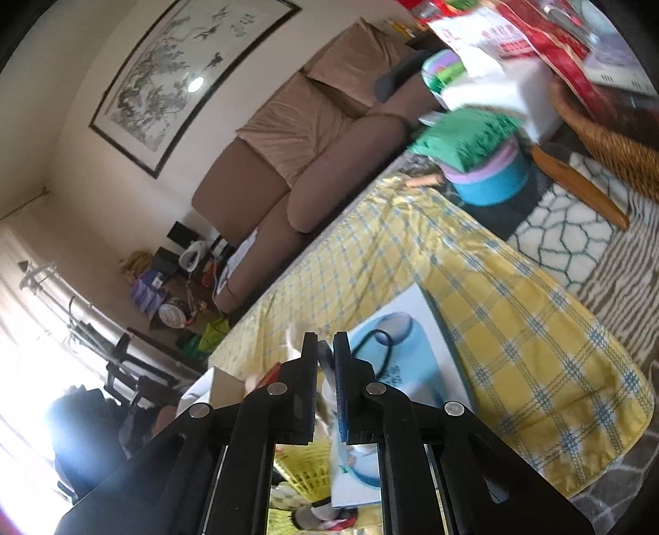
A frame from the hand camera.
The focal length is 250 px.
Q1. What is the direct line distance between the surface at (472, 162) and the surface at (130, 297)?
A1. roughly 225.9 centimetres

Q2. nearer the camera? the surface at (472, 162) or the surface at (122, 300)
A2. the surface at (472, 162)

Q3. Checking: how far is the surface at (130, 297) from my camera right now?
A3. roughly 163.3 centimetres

Q4. Could you tell me how far apart the surface at (122, 300) and the surface at (405, 347) really are?
A4. roughly 215.4 centimetres

Q5. I'd like the distance from the camera to the surface at (405, 347).
A5. roughly 20.2 centimetres

Q6. How far does the camera sit from the surface at (256, 420)?
A6. roughly 6.4 centimetres

Q7. For my depth test, please say which of the surface at (331, 285) and the surface at (189, 223) is the farther object.
A7. the surface at (189, 223)

